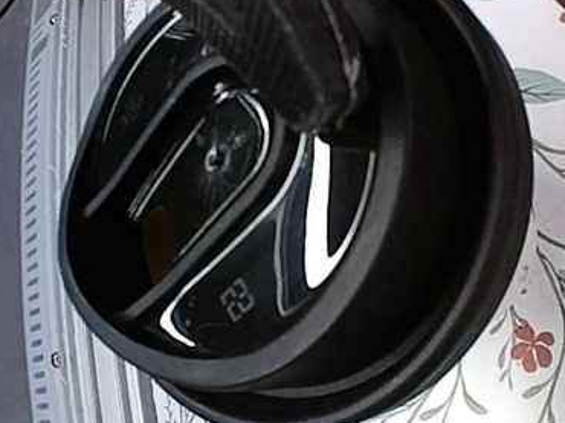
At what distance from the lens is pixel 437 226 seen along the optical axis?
0.208 ft

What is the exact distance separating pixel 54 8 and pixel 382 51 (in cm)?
43.1

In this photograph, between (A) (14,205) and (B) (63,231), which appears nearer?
(B) (63,231)

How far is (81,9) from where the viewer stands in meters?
0.375

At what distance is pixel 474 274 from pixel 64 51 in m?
0.388

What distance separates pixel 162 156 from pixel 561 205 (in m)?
0.131

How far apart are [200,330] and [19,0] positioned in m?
0.533

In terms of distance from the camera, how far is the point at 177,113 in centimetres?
8.5

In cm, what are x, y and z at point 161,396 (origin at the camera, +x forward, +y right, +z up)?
(24.8, -6.1, -9.4)

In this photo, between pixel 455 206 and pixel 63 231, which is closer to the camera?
pixel 455 206

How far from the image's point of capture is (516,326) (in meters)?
0.157

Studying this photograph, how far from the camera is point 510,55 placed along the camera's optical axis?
0.171m

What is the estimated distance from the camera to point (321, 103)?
2.19 inches

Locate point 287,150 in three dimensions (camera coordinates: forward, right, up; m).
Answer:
(0.071, 0.001, 0.008)

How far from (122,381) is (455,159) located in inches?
9.89

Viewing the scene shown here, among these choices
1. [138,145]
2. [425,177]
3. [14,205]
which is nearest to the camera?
[425,177]

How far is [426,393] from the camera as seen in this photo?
17.1 cm

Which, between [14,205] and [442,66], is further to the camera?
[14,205]

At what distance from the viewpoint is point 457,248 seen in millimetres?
65

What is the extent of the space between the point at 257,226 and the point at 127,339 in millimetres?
27

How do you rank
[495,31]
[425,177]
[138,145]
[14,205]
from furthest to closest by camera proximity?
[14,205] > [495,31] > [138,145] > [425,177]

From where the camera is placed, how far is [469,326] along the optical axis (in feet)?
0.210

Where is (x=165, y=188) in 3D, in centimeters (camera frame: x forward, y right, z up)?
(8.7, -2.0, 0.4)
